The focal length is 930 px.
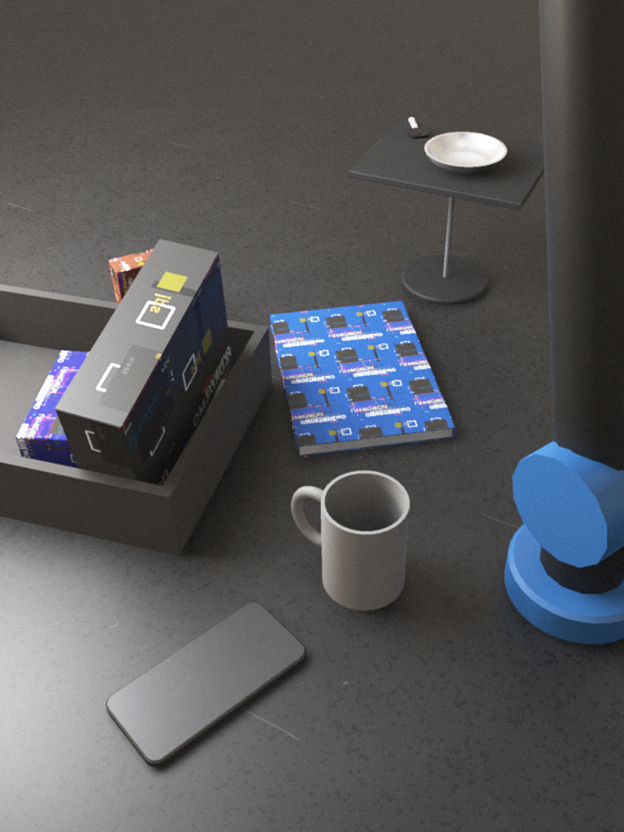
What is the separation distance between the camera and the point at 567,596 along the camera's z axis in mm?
743

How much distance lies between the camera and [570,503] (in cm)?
67.5

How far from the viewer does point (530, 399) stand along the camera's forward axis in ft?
3.241

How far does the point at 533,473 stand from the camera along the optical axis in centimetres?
69.7

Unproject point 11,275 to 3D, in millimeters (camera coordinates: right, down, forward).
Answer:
(-390, -183, 1203)

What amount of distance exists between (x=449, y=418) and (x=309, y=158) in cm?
66.6

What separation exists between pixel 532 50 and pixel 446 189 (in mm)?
958

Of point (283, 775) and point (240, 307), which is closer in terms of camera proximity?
point (283, 775)

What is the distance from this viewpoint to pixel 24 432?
84.6 centimetres

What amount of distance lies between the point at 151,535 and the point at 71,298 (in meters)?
0.330

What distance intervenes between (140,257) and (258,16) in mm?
1164

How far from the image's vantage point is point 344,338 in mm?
1055

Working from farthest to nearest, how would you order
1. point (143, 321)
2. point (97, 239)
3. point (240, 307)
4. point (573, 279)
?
point (97, 239)
point (240, 307)
point (143, 321)
point (573, 279)

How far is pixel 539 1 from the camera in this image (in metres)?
0.550

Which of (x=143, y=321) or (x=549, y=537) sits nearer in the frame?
(x=549, y=537)

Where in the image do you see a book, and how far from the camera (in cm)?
(357,379), 99.6 cm

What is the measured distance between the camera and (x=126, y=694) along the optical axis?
71.4 centimetres

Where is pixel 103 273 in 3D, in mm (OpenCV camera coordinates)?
(-270, -185, 1201)

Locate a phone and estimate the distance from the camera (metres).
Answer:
(204, 682), 0.720 metres
